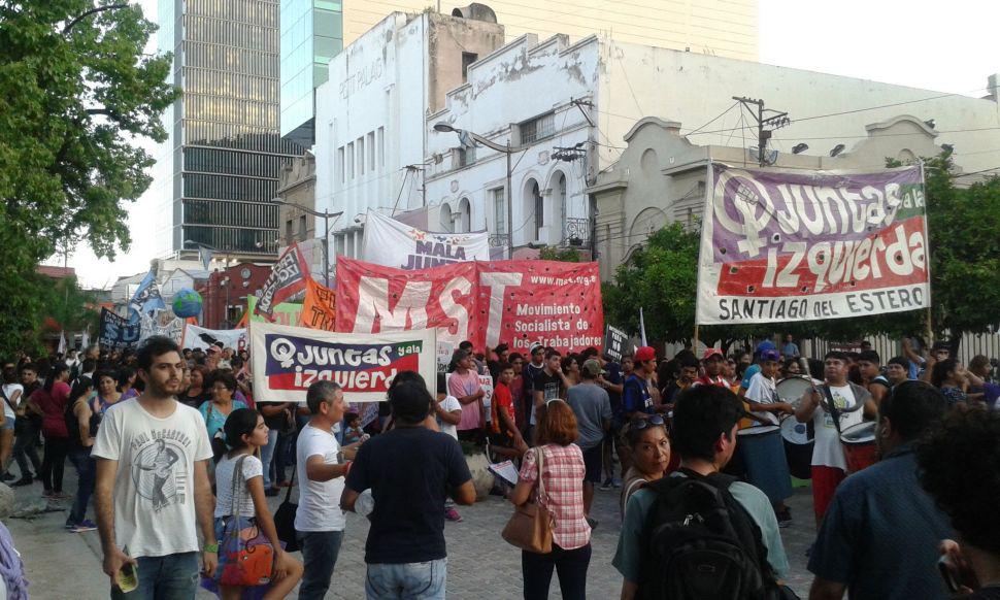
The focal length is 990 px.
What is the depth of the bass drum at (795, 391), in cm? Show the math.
Edge pixels: (775, 385), (814, 385)
Physical size ≈ 37.0 cm
Size in pixels = 814 - 775 = 39 px
Distance = focal length · physical size / size in pixels = 990 · 37.0 / 39 = 939.2 cm
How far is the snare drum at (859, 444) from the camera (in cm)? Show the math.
Edge pixels: (858, 423), (858, 471)
Physical size ≈ 35.4 cm
Size in pixels = 471 - 423 = 48 px
Distance = focal length · physical size / size in pixels = 990 · 35.4 / 48 = 730.1 cm
